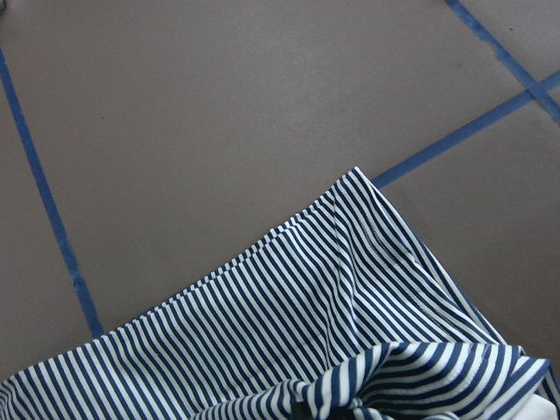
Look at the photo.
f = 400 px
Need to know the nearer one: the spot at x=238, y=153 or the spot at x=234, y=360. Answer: the spot at x=234, y=360
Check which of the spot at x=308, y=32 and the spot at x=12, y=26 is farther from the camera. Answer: the spot at x=12, y=26
